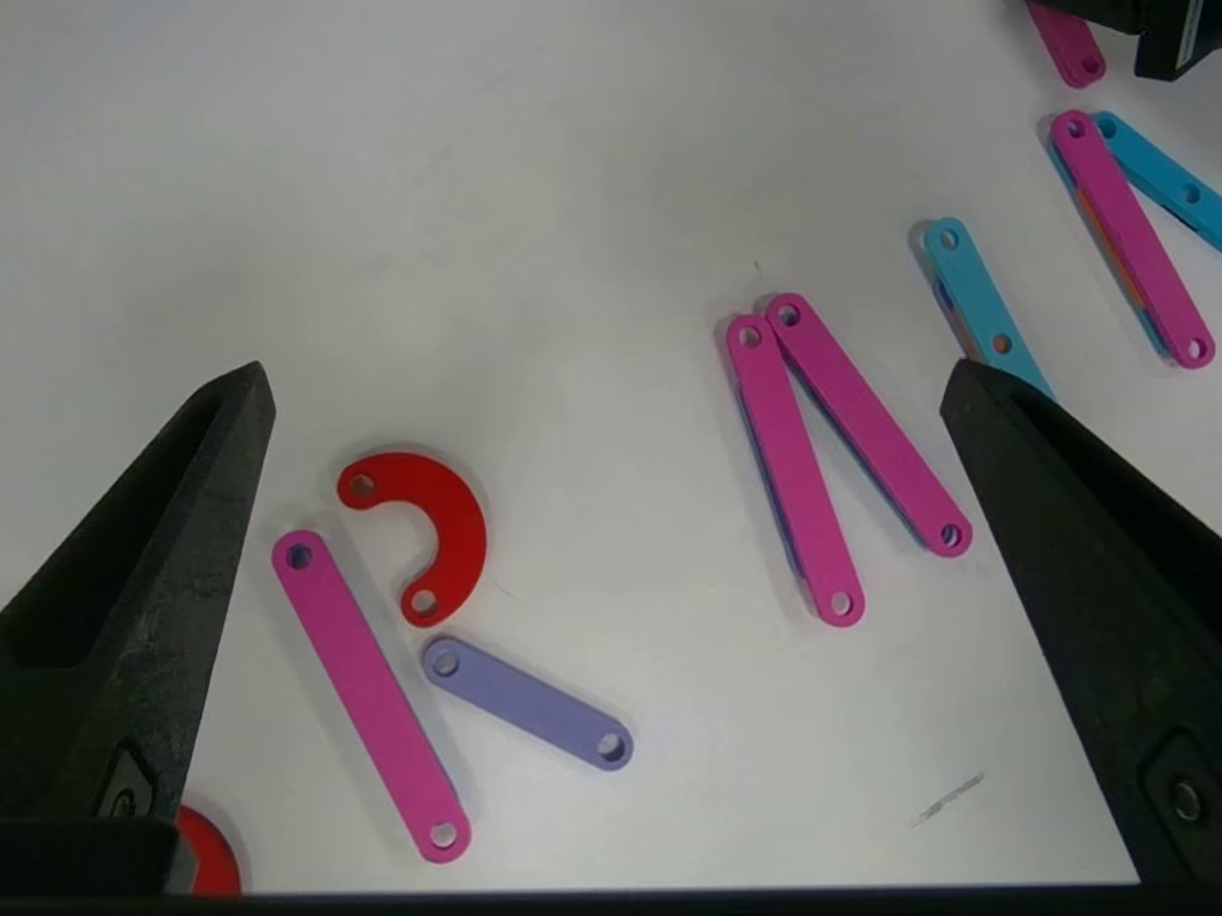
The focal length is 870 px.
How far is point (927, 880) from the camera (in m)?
0.344
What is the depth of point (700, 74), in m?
0.375
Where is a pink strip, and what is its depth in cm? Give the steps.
Location: (415, 779)
Edge pixels: (288, 533), (455, 857)
Span in the image = √((455 − 288)² + (857 − 533)²) = 365 px
Real span ≈ 13.2 cm
Depth = focal length × real span ÷ span in the image = 870 × 13.2 ÷ 365 = 31.5 cm
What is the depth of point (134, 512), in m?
0.096
